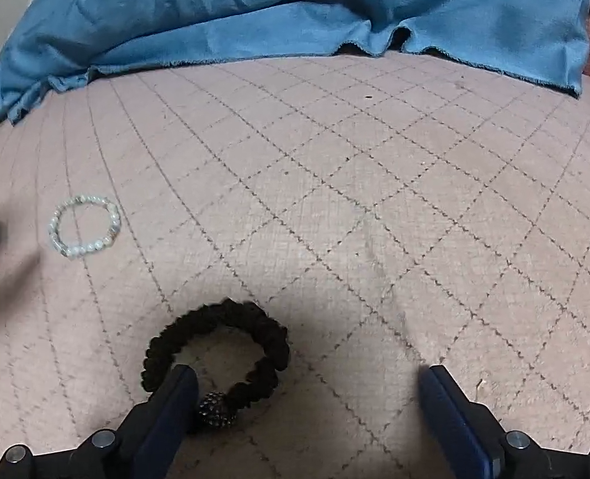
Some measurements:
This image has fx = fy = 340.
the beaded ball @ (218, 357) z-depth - 4.9 inches.
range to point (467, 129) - 8.0 inches.
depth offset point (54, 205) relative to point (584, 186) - 1.9 inches.
